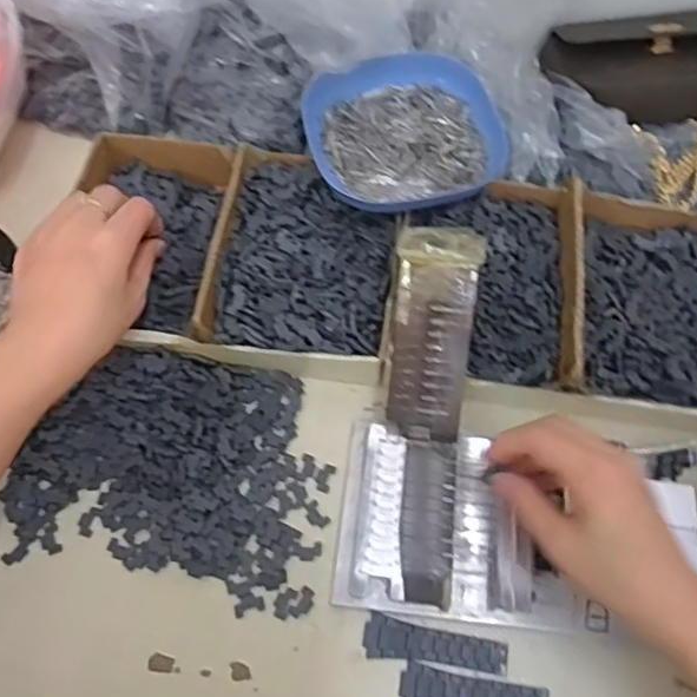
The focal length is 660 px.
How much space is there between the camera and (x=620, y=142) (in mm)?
498

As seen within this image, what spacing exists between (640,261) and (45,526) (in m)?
0.46

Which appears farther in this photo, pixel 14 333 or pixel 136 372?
pixel 136 372

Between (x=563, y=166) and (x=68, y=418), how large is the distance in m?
0.41

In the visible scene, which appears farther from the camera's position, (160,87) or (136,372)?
(160,87)

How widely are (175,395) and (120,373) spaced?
0.04m

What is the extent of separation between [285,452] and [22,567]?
173mm

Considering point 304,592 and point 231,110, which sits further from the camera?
point 231,110

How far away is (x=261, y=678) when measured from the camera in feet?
1.28

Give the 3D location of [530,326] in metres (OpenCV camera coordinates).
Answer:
(0.128, -0.016, 0.457)

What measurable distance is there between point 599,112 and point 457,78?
11.5cm

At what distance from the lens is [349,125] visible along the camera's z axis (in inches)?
19.59

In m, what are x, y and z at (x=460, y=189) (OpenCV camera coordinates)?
(0.082, -0.117, 0.474)

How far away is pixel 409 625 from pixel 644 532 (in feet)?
0.52

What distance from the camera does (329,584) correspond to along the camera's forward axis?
41.1cm

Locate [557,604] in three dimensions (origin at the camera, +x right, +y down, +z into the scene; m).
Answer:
(0.128, 0.157, 0.401)

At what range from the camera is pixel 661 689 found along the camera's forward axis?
0.36 m

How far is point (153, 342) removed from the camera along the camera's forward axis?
0.45 metres

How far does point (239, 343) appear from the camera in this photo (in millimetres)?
440

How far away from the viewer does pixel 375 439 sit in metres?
0.43

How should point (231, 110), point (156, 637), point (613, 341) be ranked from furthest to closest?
point (231, 110)
point (613, 341)
point (156, 637)

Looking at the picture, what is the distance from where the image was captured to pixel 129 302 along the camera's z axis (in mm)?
389

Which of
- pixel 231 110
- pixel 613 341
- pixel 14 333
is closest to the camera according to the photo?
pixel 14 333
